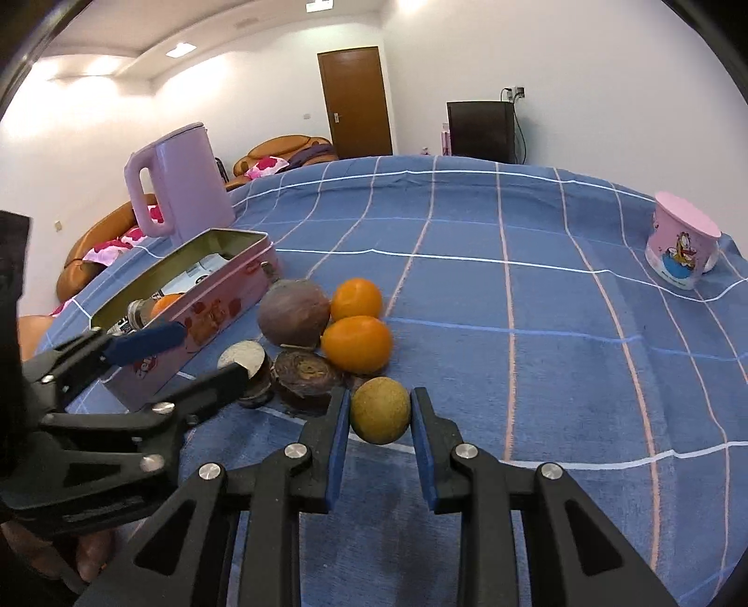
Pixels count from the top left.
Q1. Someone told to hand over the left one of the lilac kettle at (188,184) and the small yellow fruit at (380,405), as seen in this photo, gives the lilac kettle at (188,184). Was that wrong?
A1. no

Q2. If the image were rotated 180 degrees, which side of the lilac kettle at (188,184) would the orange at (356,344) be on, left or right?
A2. left

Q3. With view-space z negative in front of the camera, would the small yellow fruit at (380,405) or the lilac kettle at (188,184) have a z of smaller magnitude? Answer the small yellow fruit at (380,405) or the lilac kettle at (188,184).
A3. the small yellow fruit

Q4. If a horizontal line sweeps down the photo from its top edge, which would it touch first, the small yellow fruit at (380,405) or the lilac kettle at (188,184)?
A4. the lilac kettle

